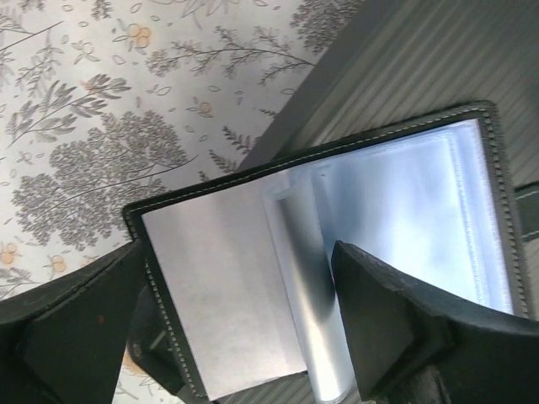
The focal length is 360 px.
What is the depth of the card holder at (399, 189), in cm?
14.9
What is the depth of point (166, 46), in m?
0.249
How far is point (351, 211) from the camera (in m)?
0.148
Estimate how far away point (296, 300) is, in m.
0.149
